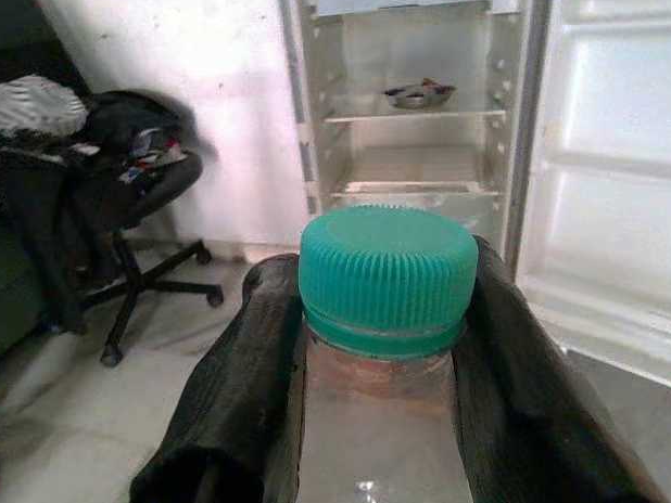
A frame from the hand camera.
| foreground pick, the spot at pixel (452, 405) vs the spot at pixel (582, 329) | the spot at pixel (452, 405) |
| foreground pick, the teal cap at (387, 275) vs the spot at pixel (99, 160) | the teal cap at (387, 275) |
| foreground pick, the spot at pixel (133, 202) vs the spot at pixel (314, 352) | the spot at pixel (314, 352) |
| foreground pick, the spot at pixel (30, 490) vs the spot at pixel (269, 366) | the spot at pixel (269, 366) |
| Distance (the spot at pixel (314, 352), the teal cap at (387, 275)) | 19 mm |
